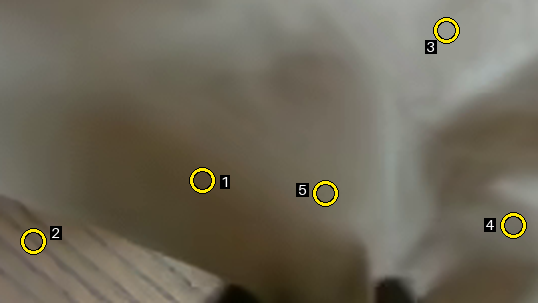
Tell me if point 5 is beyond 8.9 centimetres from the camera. Yep
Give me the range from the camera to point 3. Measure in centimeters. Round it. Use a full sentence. From where the picture was taken, point 3 is about 19 centimetres away.
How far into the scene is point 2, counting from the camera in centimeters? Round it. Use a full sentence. As far as I can tell, point 2 is 19 centimetres from the camera.
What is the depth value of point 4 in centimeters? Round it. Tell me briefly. The camera sees point 4 at a depth of 20 centimetres.
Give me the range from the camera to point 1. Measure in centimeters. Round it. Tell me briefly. The picture puts point 1 at a depth of 19 centimetres.
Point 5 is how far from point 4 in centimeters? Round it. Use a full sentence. A straight line from point 4 to point 5 would be 6 centimetres long.
